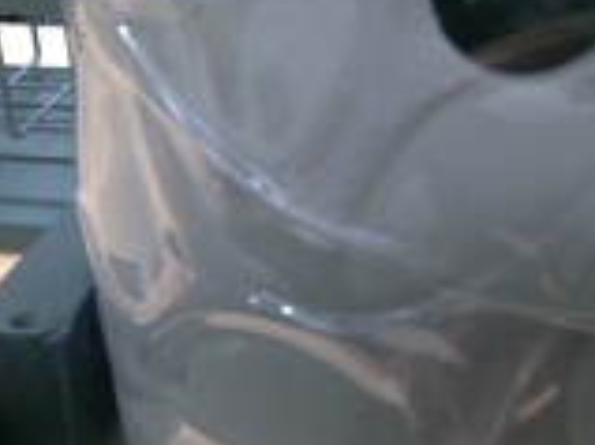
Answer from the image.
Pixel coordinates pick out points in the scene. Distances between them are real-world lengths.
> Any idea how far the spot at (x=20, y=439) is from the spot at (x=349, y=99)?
approx 44 millimetres
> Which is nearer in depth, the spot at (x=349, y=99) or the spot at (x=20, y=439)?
The spot at (x=349, y=99) sits closer.
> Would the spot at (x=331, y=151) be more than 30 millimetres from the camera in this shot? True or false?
True.
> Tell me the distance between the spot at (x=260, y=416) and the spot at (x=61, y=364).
roughly 19 millimetres
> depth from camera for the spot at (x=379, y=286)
The depth is 56 millimetres.
